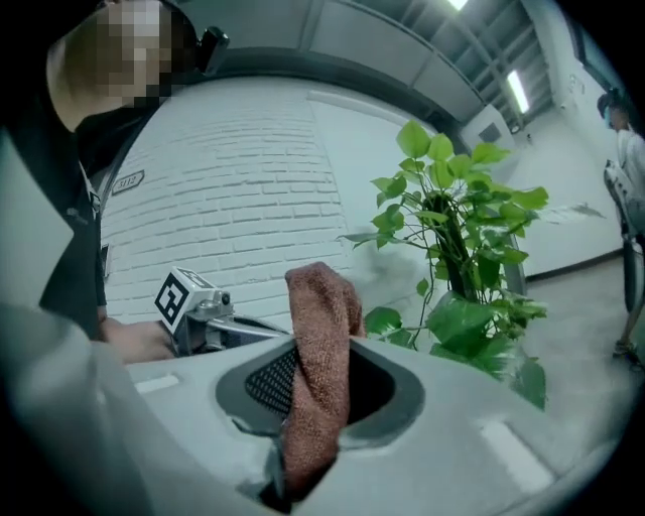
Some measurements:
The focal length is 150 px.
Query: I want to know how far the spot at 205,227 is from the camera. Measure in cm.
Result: Depth: 52.0 centimeters.
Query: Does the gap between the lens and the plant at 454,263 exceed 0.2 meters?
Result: Yes.
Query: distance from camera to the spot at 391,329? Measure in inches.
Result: The spot at 391,329 sits about 14.2 inches away.
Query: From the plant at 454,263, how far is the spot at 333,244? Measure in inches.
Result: About 18.2 inches apart.
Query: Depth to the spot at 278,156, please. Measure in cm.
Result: Roughly 70.1 centimeters from the viewpoint.
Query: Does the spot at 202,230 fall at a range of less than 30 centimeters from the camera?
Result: No.
